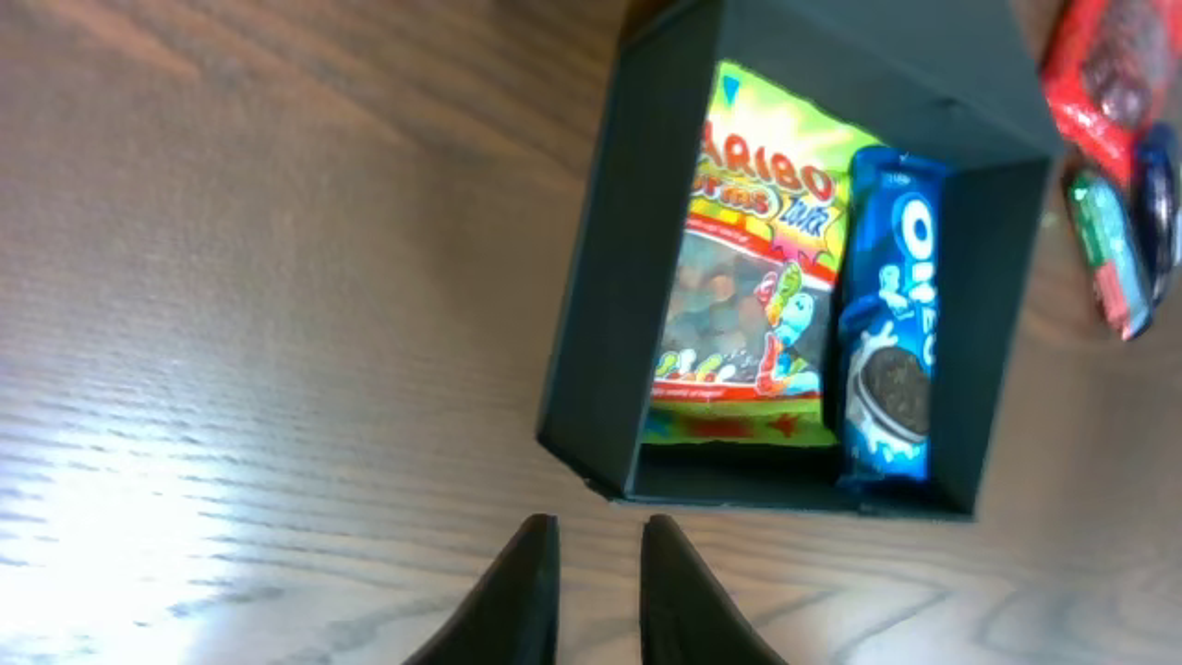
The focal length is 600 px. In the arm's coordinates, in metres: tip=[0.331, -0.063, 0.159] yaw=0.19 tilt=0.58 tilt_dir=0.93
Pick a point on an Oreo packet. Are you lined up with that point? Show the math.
Oreo packet: at (889, 302)
Where the gripper would land: (415, 385)
Offset right in the image ~ 0.222 m
Offset up in the image ~ 0.035 m
Image right, in the arm's axes = (cos(yaw), sin(yaw)) = (cos(0.19), sin(0.19)) = (0.982, 0.189)
Image up, in the arm's axes = (-sin(yaw), cos(yaw)) = (-0.189, 0.982)
Move = offset right * image right + offset up * image up = 0.222 * (0.982, 0.189) + 0.035 * (-0.189, 0.982) = (0.211, 0.076) m
New position = tip + move = (0.331, -0.063) + (0.211, 0.076) = (0.542, 0.013) m
Length of the move = sqrt(0.211**2 + 0.076**2) = 0.224 m
Lined up (within 0.02 m)? 0.224 >= 0.02, so no
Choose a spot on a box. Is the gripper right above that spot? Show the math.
Box: at (913, 67)
Where the gripper would land: (415, 385)
Offset right in the image ~ 0.179 m
Offset up in the image ~ 0.129 m
Image right, in the arm's axes = (cos(yaw), sin(yaw)) = (cos(0.19), sin(0.19)) = (0.982, 0.189)
Image up, in the arm's axes = (-sin(yaw), cos(yaw)) = (-0.189, 0.982)
Move = offset right * image right + offset up * image up = 0.179 * (0.982, 0.189) + 0.129 * (-0.189, 0.982) = (0.151, 0.161) m
New position = tip + move = (0.331, -0.063) + (0.151, 0.161) = (0.482, 0.098) m
Length of the move = sqrt(0.151**2 + 0.161**2) = 0.221 m
Lined up (within 0.02 m)? 0.221 >= 0.02, so no
